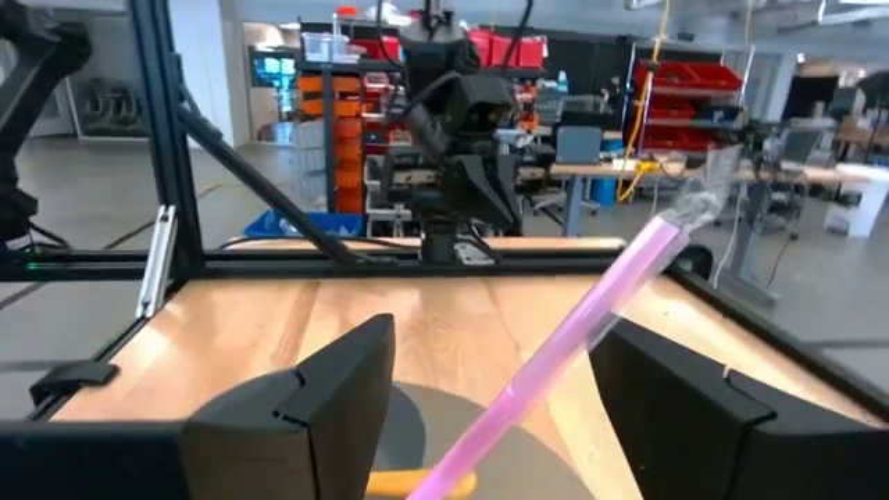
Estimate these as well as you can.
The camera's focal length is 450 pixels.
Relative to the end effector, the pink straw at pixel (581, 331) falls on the right.
